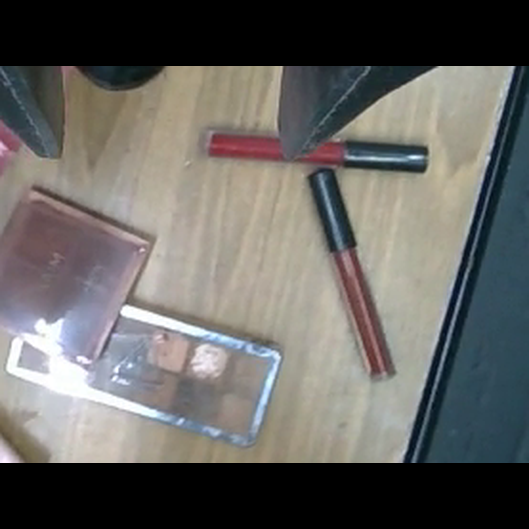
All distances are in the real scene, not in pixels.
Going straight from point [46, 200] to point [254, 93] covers 4in.
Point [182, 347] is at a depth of 14in.
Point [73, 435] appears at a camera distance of 15in.
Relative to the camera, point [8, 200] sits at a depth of 14in.
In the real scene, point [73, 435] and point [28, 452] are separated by 1in, point to point.
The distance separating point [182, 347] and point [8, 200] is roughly 4in.
